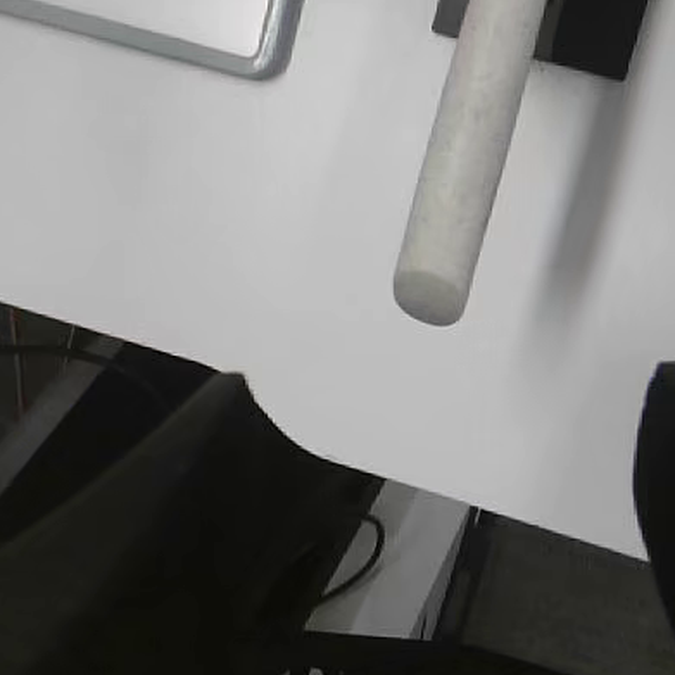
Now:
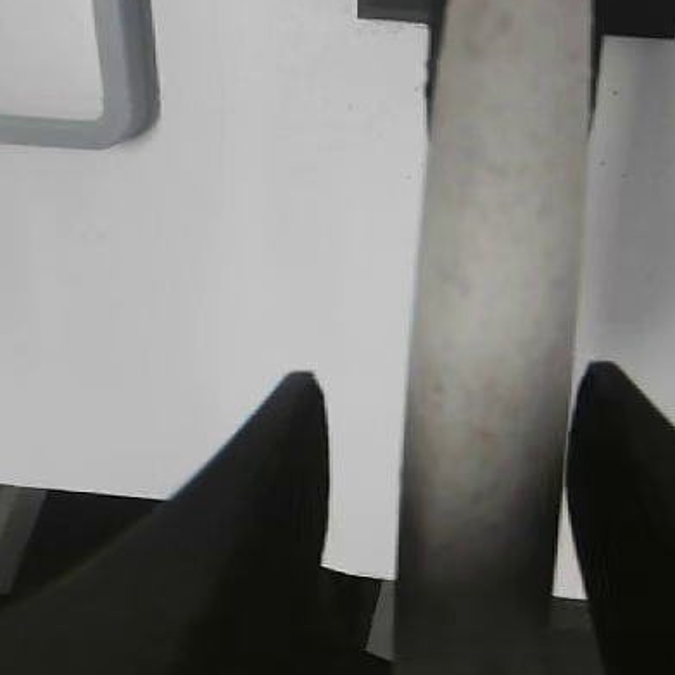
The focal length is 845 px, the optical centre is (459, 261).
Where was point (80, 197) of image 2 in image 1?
[214, 111]
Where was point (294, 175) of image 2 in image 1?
[361, 125]
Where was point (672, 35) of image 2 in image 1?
[622, 78]
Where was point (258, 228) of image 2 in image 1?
[326, 157]
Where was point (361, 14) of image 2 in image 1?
[433, 30]
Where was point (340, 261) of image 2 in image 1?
[376, 193]
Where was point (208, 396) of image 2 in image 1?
[251, 279]
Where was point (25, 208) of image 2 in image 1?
[174, 110]
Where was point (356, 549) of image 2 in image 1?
[323, 436]
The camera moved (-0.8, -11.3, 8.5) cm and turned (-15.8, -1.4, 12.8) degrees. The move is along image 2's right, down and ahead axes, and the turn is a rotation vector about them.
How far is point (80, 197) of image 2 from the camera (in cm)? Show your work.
Match in image 1: (214, 111)
Lens distortion: small
With the camera's turn undone = (214, 111) rotated by (15.8, 1.4, -12.8) degrees = (161, -81)
Shift in y = -81 - 197 = -278 px
Pixels from centre = -81 - 261 = -342 px
Depth = (focal length · move down - pixels from centre · move ahead) / shift = (845 · (-11.3) - (-342) · 8.5) / (-278) = (-9548.5 - (-2907)) / (-278) = -6641.5 / (-278) = 23.9 cm
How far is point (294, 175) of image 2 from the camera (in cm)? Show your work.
Match in image 1: (361, 125)
Lens distortion: small
With the camera's turn undone = (361, 125) rotated by (15.8, 1.4, -12.8) degrees = (317, -103)
Shift in y = -103 - 175 = -278 px
Pixels from centre = -103 - 261 = -364 px
Depth = (focal length · move down - pixels from centre · move ahead) / shift = (845 · (-11.3) - (-364) · 8.5) / (-278) = (-9548.5 - (-3094)) / (-278) = -6454.5 / (-278) = 23.2 cm
